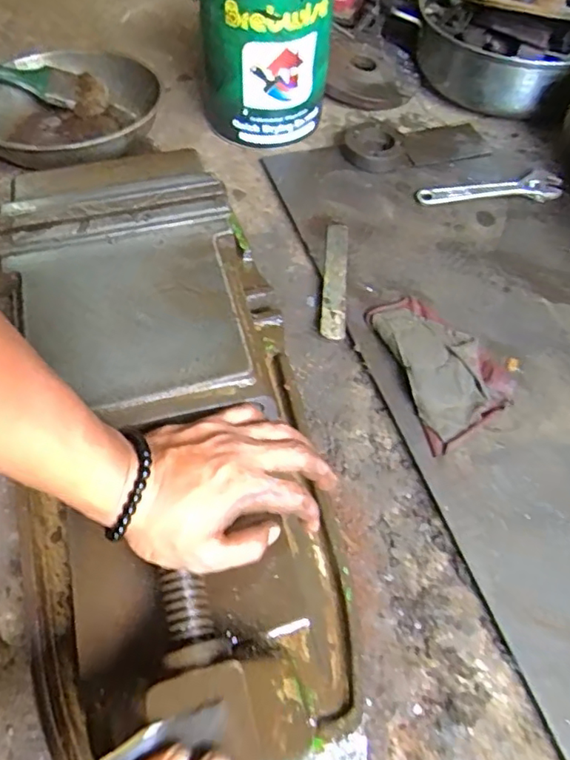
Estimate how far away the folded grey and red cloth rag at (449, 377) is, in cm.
56.8
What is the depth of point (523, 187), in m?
0.72
